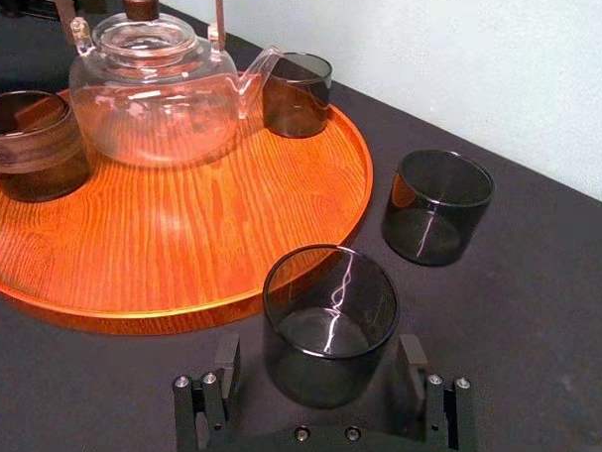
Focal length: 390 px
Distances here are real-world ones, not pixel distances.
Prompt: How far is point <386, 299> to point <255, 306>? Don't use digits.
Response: three inches

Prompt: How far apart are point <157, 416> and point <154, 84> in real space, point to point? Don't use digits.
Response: nine inches

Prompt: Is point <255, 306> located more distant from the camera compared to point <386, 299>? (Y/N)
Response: Y

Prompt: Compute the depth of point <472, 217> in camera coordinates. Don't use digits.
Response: ten inches

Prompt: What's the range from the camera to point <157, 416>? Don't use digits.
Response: eight inches

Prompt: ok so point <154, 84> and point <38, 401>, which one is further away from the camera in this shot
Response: point <154, 84>

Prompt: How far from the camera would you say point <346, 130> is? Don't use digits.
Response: fifteen inches

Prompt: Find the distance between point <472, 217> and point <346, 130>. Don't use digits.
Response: seven inches

